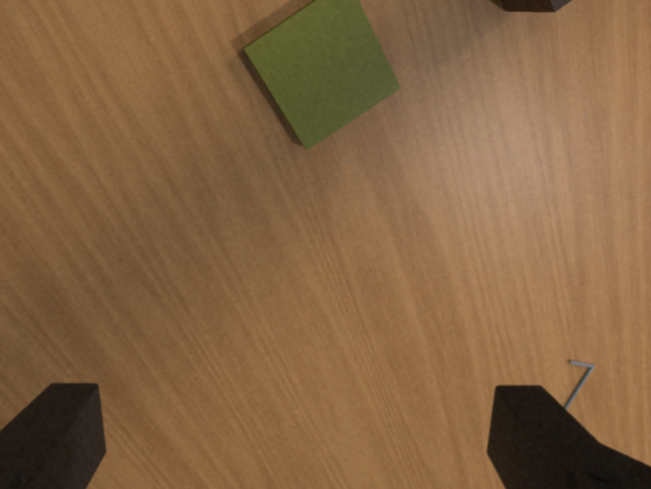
Operator: How far is the spot at (558, 107) from me, looking through this camera? Reply in plain English.
Robot: Looks like 364 millimeters.
Operator: is the hex key at (581, 381) closer than 700 millimeters to the camera
True or false?
Robot: true
Operator: How far is the tile at (324, 65) from the spot at (558, 107)? Reply in plain English.
Robot: Approximately 171 millimeters.
Operator: Of the spot at (222, 363) and the spot at (2, 58), is the latter farther from the camera? True or false?
Robot: false
Operator: What's the camera's distance to the tile at (324, 65)? Reply in plain English.
Robot: Depth: 305 millimeters.
Operator: Please determine how far apart the hex key at (581, 381) and the spot at (2, 58) are. Reply in plain English.
Robot: Just about 508 millimeters.
Operator: The spot at (482, 256) or the spot at (467, 10), farther from camera? Reply in plain English.
Robot: It's the spot at (482, 256).
